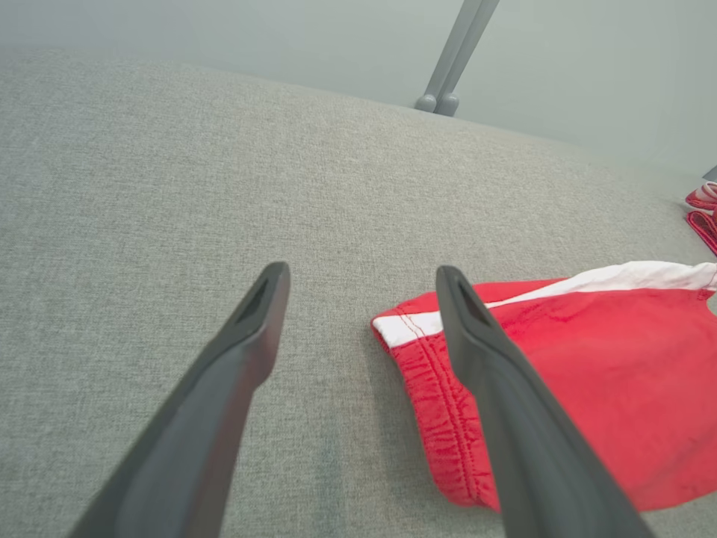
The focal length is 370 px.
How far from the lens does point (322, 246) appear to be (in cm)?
22.9

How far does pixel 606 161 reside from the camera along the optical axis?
17.80 inches

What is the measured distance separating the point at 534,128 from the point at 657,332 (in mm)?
663

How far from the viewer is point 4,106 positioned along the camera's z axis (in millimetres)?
232

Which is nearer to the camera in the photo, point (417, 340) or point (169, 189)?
point (417, 340)

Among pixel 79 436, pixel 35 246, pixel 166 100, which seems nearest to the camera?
pixel 79 436

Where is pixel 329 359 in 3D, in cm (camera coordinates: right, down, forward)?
(-1.5, 4.7, 19.2)

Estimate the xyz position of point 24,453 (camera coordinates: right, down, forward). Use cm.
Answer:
(-13.3, 7.4, 13.7)

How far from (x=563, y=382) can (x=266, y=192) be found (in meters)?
0.210

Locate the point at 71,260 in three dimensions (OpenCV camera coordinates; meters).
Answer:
(-0.150, -0.004, 0.183)

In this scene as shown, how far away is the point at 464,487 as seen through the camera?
0.145 m

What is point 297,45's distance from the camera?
0.566m

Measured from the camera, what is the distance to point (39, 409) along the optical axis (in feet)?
0.481

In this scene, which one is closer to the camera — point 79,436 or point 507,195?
point 79,436

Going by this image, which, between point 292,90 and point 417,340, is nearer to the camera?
point 417,340

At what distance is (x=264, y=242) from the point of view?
219 millimetres

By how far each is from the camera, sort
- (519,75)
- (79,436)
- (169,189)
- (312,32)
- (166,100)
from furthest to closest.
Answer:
(519,75) > (312,32) > (166,100) > (169,189) > (79,436)

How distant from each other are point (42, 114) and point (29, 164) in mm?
53

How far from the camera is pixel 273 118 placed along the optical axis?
296mm

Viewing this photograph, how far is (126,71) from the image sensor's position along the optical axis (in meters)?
0.288

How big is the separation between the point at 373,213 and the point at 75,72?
0.265 m

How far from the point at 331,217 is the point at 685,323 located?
0.268 metres

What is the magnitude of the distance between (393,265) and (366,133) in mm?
146
